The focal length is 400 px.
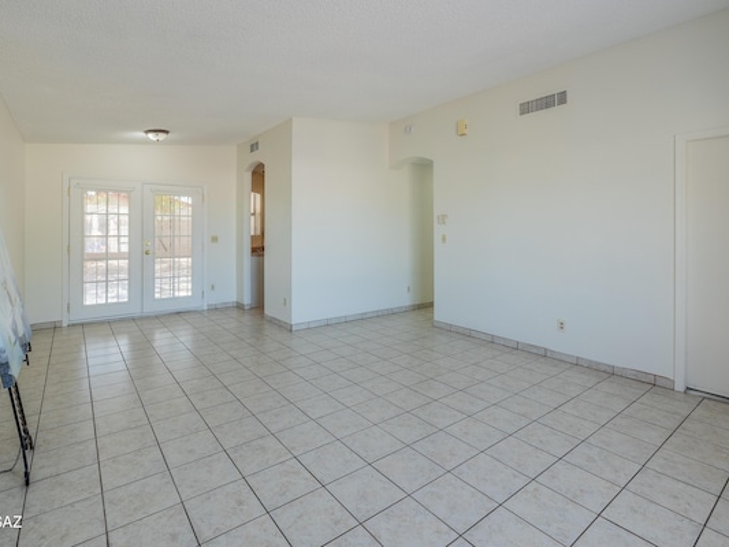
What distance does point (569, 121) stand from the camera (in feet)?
13.2

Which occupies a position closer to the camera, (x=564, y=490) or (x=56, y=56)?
(x=564, y=490)

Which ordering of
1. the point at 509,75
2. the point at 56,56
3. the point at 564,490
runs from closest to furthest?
the point at 564,490, the point at 56,56, the point at 509,75

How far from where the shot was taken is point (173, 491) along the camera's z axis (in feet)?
6.73

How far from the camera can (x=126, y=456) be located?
2.38 meters

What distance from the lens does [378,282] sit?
20.7 feet

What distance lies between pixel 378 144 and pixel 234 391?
169 inches

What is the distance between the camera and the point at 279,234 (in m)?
5.69

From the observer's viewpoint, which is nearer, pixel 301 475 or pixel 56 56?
pixel 301 475

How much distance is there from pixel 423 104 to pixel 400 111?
0.36 metres

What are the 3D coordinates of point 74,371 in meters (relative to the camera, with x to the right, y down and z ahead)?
(-2.90, 0.98, 3.83)

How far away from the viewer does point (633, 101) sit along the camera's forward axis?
3.60 metres

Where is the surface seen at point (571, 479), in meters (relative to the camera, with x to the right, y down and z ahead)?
(1.13, 1.13, 2.24)

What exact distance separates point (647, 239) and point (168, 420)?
4212mm

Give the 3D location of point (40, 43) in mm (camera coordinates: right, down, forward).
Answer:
(-2392, -1699, 2818)

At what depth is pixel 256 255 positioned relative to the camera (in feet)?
23.2

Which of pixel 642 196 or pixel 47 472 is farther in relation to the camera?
pixel 642 196

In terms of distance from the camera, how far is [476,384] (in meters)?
3.58

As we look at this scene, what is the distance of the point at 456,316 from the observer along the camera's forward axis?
17.7ft

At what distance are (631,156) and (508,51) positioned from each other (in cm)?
144

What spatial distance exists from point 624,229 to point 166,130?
550 cm

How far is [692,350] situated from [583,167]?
6.12ft

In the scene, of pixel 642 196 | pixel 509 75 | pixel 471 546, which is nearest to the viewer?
pixel 471 546
